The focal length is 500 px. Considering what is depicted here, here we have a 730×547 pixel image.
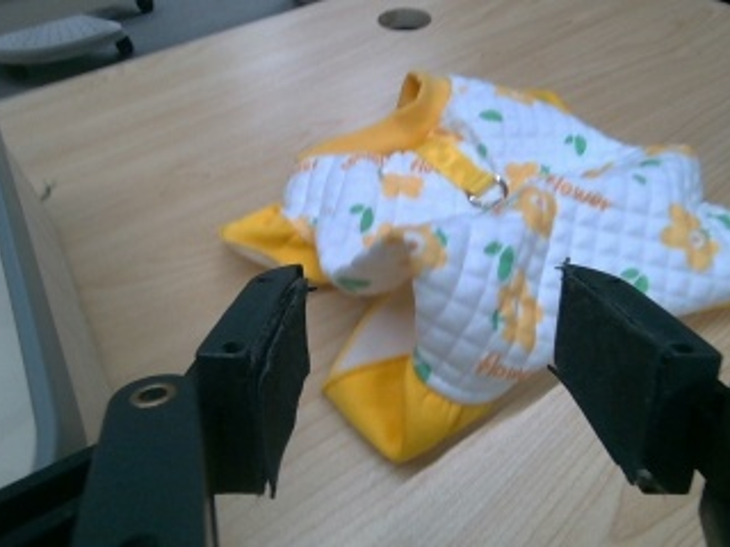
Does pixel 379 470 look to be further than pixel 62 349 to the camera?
Yes

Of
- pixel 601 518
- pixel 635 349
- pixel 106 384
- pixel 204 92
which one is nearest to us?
pixel 635 349

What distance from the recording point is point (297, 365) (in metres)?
0.09

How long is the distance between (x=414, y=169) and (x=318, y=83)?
6.16 inches

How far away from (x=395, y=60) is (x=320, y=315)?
255 millimetres

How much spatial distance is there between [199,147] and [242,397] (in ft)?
0.99

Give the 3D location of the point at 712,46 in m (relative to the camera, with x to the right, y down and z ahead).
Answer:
(0.284, -0.186, 0.392)

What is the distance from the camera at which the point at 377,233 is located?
0.25m

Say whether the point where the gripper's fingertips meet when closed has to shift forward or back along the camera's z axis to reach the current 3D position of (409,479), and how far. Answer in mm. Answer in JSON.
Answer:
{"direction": "forward", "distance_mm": 77}

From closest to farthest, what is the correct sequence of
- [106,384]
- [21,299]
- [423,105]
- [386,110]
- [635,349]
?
[635,349] < [21,299] < [106,384] < [423,105] < [386,110]

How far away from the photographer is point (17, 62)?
4.976ft

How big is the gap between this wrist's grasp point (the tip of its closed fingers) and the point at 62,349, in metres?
0.10

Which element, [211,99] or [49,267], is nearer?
[49,267]

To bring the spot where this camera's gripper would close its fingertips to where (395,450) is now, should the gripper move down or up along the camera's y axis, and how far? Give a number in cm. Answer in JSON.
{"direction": "down", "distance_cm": 6.0}

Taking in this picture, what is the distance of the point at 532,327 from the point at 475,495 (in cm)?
6.8

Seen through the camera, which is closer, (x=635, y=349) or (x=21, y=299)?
(x=635, y=349)

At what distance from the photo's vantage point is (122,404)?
0.07m

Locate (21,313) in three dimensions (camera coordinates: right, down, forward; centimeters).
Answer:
(-9.3, 1.1, 13.7)

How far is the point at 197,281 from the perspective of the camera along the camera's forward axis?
26.1 cm

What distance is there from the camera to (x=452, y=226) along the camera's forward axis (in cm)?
18.5

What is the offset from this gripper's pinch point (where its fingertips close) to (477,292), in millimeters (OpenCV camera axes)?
(28, 0, 66)

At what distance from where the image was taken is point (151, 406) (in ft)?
0.21

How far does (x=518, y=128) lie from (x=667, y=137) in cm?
11.5

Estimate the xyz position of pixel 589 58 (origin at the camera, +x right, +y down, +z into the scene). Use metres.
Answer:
(0.181, -0.173, 0.390)

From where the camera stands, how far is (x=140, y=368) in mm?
229

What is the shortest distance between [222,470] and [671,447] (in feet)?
0.22

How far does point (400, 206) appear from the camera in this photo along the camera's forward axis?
26.0cm
